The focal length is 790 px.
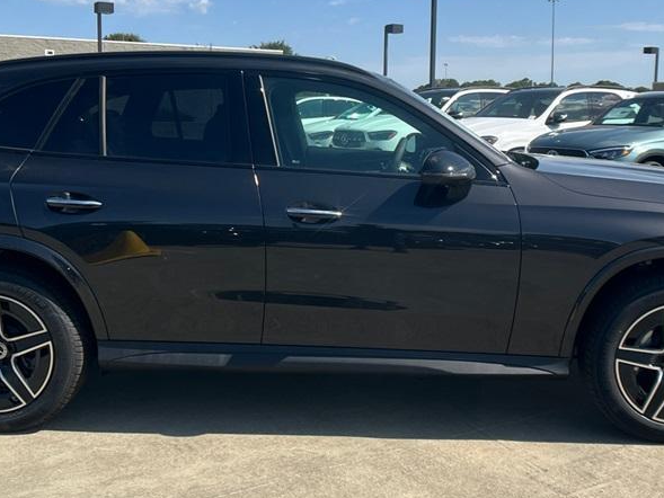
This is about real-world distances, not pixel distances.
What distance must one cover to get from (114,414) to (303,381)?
1053 mm

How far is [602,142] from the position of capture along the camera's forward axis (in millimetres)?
9882

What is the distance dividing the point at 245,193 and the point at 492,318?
127 centimetres

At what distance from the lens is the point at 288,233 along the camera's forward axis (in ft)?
11.7

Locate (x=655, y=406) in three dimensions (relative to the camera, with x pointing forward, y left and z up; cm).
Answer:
(371, -150, -72)

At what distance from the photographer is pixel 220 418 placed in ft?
13.2

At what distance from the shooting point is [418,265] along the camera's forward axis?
357 cm

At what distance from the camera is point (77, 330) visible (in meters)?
3.76

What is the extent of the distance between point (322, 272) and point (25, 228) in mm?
1395

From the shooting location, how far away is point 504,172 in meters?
3.66

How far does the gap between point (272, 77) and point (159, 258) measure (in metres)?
1.03

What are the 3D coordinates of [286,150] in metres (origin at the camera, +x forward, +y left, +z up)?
(3.70, 0.21, 0.47)

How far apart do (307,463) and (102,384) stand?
1554 mm

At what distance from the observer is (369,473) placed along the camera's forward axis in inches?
135

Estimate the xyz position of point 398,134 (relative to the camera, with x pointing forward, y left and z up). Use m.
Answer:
(3.77, -0.32, 0.55)

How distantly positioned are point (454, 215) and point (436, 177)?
208mm

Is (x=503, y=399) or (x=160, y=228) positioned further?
(x=503, y=399)

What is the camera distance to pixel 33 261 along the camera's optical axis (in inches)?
148

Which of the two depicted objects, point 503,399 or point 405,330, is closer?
point 405,330

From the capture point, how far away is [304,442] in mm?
3747
